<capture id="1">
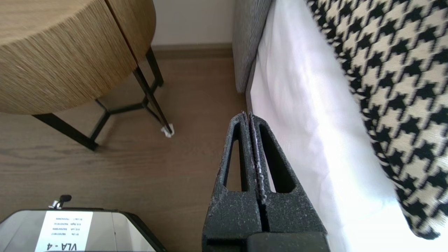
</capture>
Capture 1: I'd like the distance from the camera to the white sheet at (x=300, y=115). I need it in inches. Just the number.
12.3
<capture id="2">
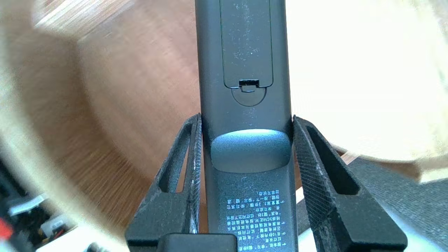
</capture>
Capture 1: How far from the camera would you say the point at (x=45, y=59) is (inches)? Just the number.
11.8
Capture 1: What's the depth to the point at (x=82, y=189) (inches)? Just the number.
29.6
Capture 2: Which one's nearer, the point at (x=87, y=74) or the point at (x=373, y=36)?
point at (x=373, y=36)
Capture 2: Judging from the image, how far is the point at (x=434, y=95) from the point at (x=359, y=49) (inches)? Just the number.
3.6
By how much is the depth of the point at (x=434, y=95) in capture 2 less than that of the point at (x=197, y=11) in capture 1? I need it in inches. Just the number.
22.7
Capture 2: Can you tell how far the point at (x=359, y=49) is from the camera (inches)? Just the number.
7.6
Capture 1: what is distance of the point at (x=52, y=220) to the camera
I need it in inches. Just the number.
19.1
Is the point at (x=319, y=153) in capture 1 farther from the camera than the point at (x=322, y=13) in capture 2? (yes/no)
yes
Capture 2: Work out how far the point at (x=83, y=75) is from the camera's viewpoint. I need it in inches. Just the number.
9.5
